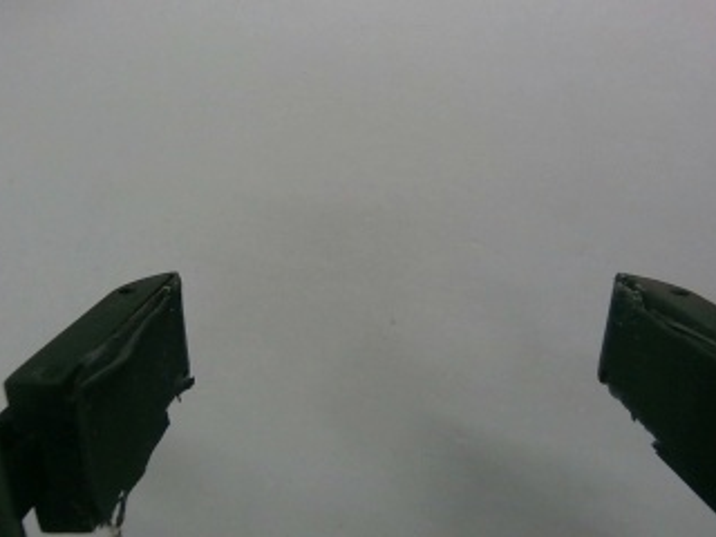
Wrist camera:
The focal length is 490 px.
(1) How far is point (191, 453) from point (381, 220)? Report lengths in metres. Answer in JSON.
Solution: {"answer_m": 0.099}
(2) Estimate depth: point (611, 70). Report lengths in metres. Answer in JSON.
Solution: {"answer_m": 0.241}
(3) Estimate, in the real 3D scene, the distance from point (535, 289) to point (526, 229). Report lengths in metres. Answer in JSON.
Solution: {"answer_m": 0.026}
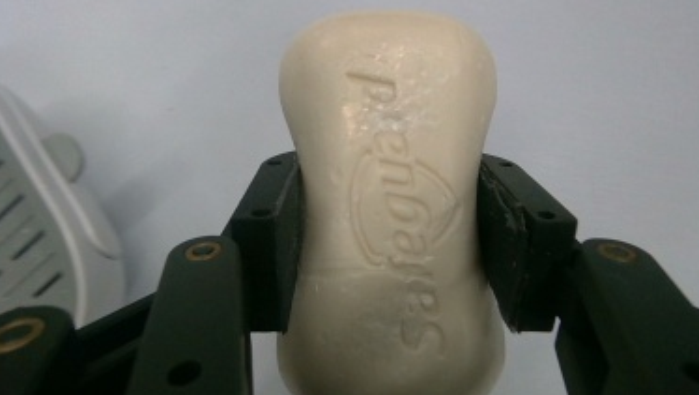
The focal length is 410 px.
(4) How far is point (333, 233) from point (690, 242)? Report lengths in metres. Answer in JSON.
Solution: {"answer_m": 0.189}
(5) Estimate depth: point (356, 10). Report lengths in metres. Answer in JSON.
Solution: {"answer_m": 0.201}
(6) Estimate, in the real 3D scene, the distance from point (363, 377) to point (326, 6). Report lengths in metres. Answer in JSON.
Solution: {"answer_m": 0.179}
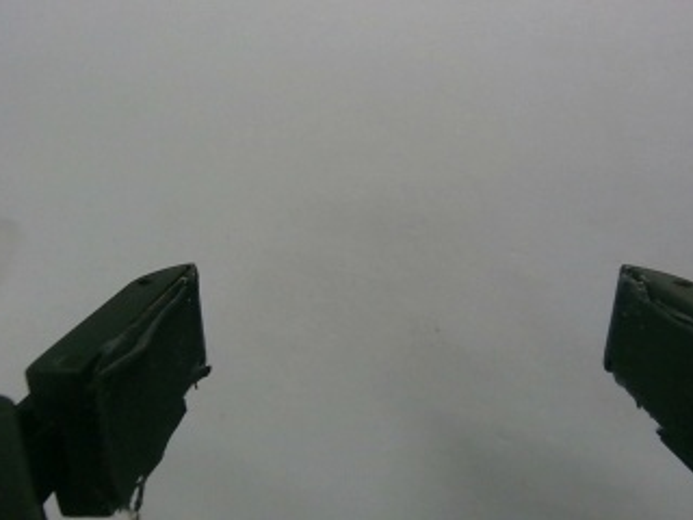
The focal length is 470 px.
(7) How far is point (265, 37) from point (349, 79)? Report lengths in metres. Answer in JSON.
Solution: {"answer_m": 0.065}
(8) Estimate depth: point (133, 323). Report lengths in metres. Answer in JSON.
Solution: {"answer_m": 0.072}
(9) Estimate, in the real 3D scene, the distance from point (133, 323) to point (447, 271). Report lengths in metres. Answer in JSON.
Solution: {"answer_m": 0.121}
